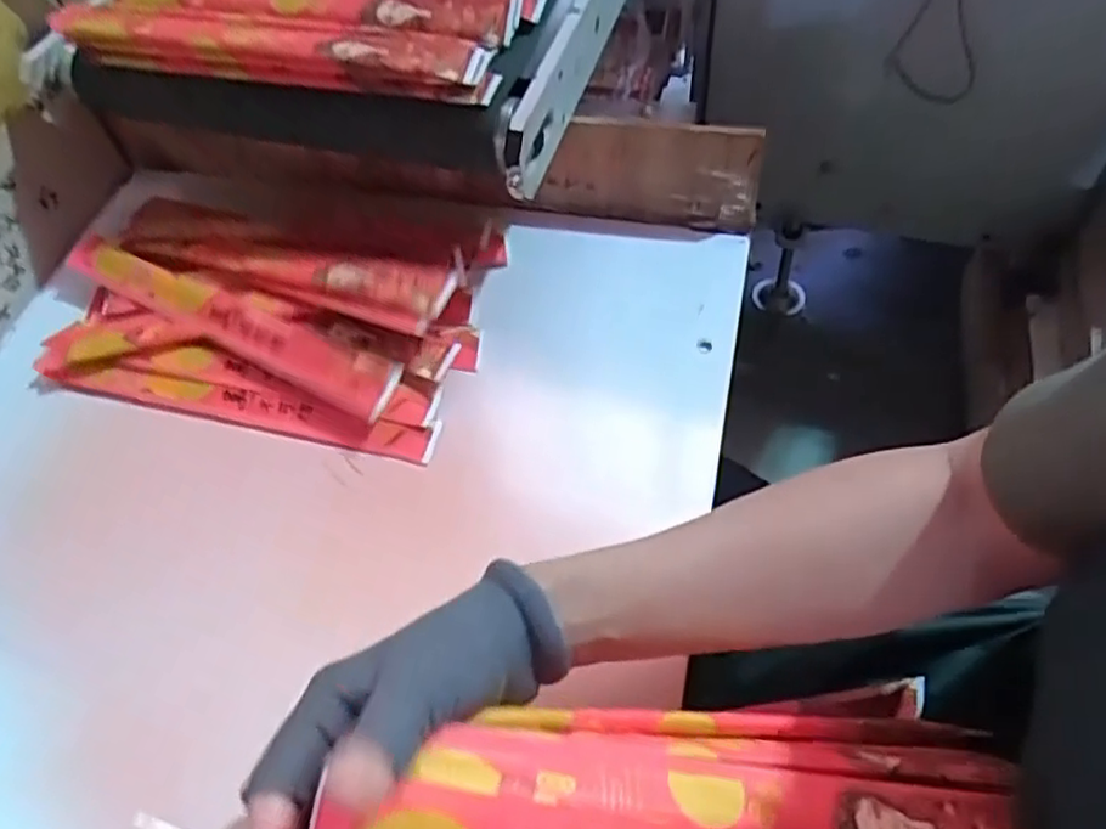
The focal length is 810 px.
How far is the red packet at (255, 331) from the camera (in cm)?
52.0
